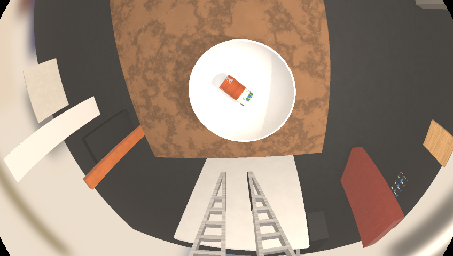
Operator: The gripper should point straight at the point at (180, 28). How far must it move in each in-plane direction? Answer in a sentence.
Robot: Jog 4.1 inches to the left and 5.7 inches up.
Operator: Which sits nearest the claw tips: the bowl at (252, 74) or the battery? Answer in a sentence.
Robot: It's the battery that's closer.
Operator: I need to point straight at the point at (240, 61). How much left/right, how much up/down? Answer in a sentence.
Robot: Slide 0.7 inches to the right and 2.8 inches up.
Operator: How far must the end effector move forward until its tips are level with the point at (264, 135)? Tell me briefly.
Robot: Approx. 6.3 inches.
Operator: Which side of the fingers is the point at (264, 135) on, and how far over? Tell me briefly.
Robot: About 2.6 inches to the right.
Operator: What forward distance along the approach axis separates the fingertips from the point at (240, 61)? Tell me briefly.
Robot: Roughly 8.5 inches.
